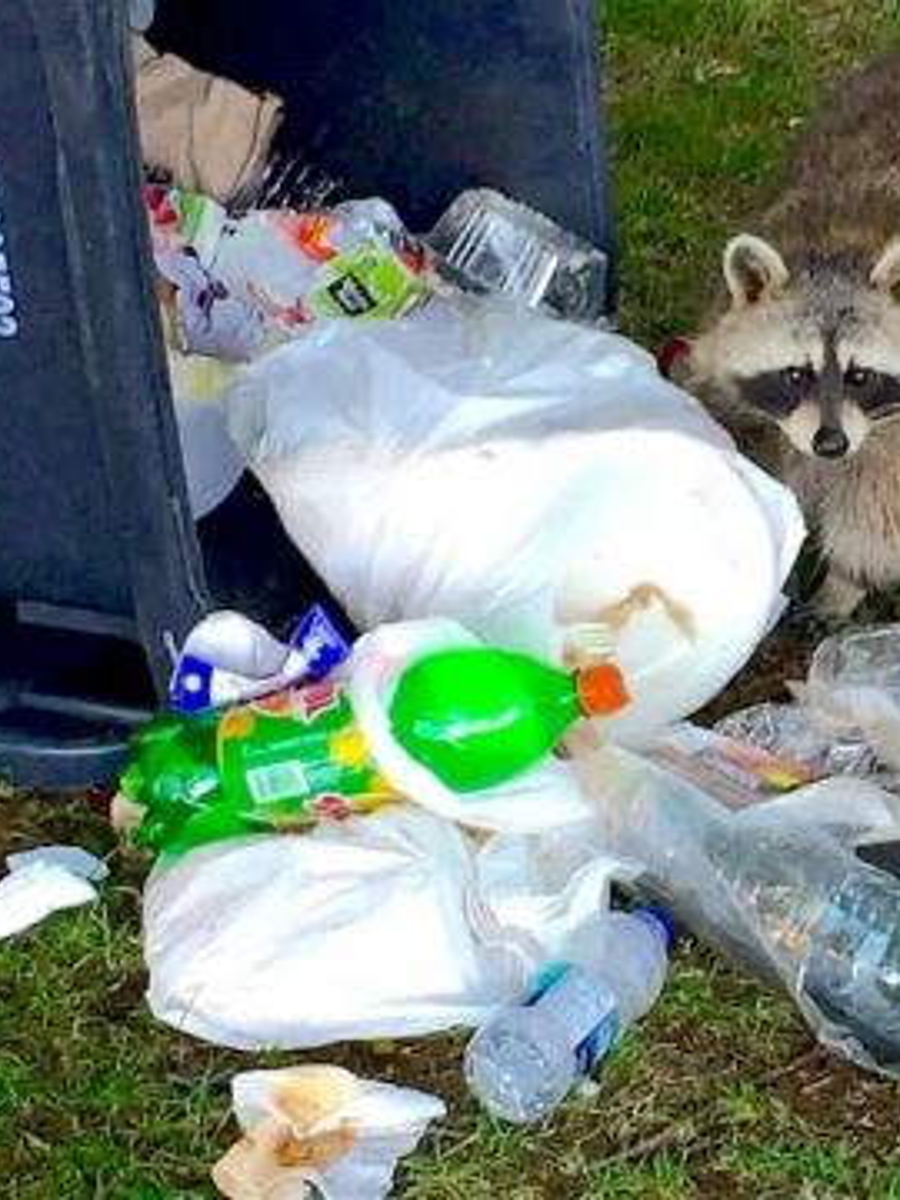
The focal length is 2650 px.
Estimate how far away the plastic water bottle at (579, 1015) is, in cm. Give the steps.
Edges: (480, 1105), (668, 922)
Physical size: about 28.4 cm
Size in pixels = sqrt((668 - 480)^2 + (1105 - 922)^2) = 262 px
Depth = focal length * physical size / size in pixels = 2650 * 28.4 / 262 = 287.3 cm
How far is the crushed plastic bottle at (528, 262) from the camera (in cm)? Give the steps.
Edges: (424, 236), (609, 292)
Physical size: about 28.2 cm
Size in pixels = sqrt((609 - 424)^2 + (292 - 236)^2) = 193 px
Depth = focal length * physical size / size in pixels = 2650 * 28.2 / 193 = 387.2 cm
